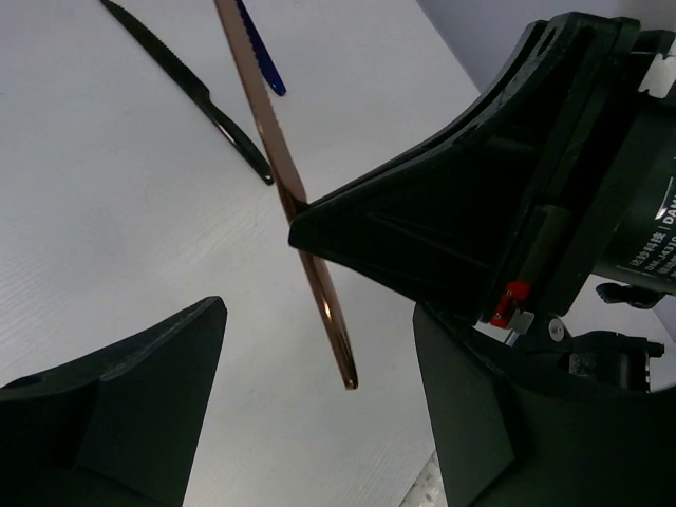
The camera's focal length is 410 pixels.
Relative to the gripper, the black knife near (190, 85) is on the left.
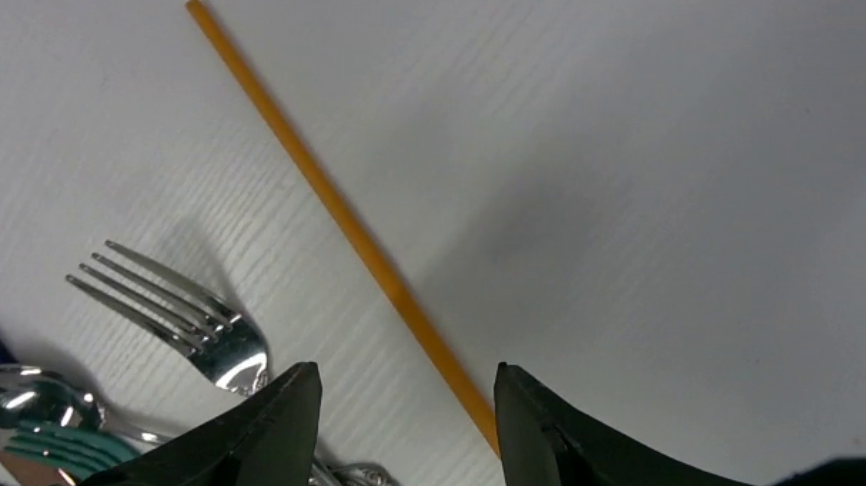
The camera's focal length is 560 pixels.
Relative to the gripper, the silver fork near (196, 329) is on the left.
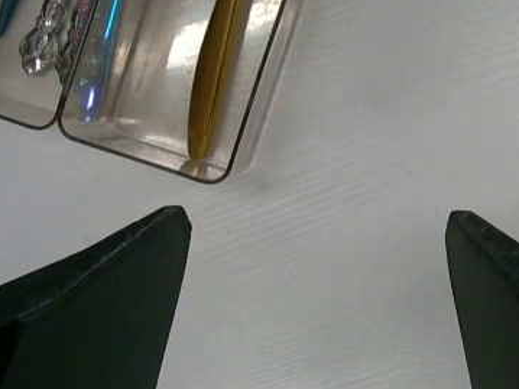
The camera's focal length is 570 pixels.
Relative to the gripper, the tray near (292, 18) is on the left.
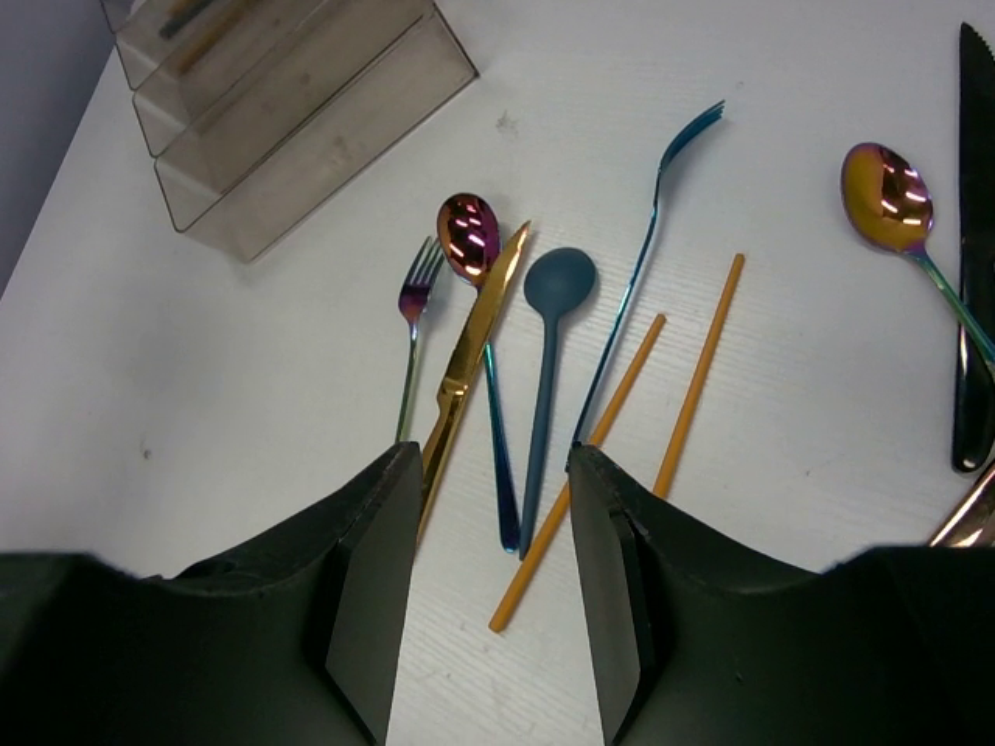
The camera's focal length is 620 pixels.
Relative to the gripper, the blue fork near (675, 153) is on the right.
